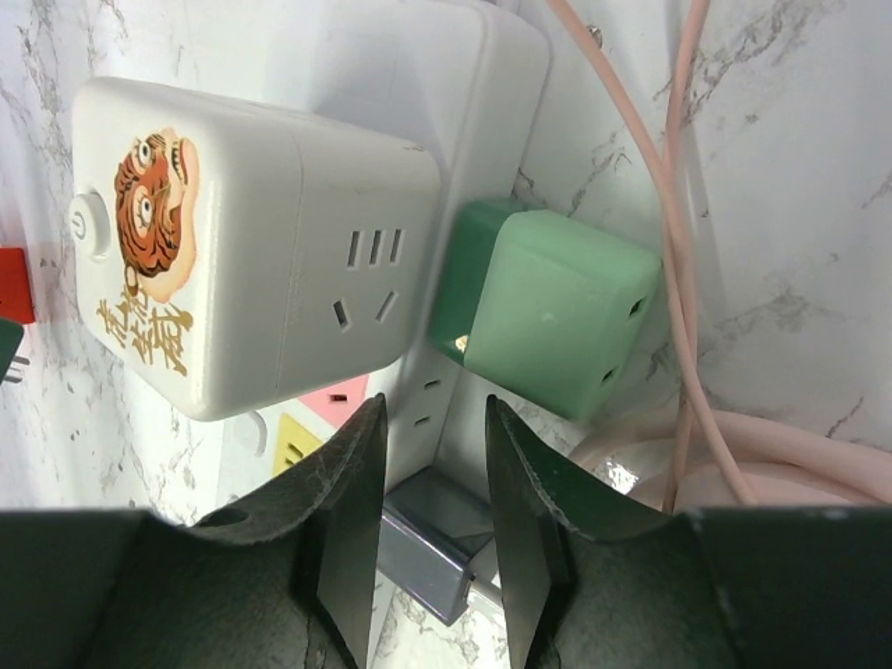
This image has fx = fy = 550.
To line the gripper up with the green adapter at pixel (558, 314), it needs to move 2.7 centimetres right.
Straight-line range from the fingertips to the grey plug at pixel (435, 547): 3.9 centimetres.
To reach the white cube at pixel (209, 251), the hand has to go left.
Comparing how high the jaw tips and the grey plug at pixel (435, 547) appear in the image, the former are higher.
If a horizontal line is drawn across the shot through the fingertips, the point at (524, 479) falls below it.
